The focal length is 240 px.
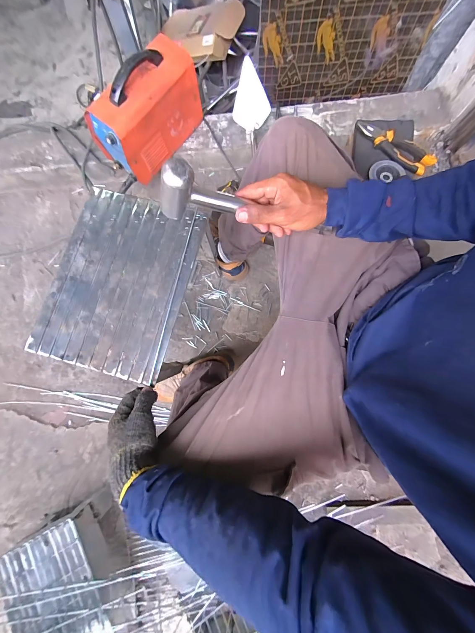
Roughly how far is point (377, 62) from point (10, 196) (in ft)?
4.705

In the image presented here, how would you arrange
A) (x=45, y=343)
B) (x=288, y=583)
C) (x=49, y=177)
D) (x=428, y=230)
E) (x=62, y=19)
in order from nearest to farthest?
(x=288, y=583) → (x=428, y=230) → (x=45, y=343) → (x=49, y=177) → (x=62, y=19)

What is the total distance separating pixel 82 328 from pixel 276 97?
104.5 centimetres

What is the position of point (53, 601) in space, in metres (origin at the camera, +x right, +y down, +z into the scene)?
(-0.435, 0.670, 0.601)

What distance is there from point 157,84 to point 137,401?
811 mm

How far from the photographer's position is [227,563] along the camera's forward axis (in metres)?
0.232

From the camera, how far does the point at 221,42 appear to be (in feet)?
3.177

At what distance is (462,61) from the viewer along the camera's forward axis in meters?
0.743

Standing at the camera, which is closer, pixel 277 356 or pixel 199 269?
pixel 277 356

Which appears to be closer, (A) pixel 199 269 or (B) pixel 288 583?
(B) pixel 288 583

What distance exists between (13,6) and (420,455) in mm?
2848

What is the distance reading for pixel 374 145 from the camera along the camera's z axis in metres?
0.575

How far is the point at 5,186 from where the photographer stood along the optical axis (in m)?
0.863

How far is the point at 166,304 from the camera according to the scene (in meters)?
0.453

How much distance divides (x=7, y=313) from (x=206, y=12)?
57.94 inches

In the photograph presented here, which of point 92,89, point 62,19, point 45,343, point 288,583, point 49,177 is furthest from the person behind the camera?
point 62,19

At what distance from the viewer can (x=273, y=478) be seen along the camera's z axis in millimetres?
348

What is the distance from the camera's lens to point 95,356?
44.2 centimetres

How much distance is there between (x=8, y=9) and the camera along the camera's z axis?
138.8 cm

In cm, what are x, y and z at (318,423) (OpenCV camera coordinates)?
(11.9, 15.6, 36.7)

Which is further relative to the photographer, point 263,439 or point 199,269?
point 199,269

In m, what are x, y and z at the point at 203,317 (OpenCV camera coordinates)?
(-0.121, 0.001, 0.848)

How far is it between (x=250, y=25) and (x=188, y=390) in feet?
5.386
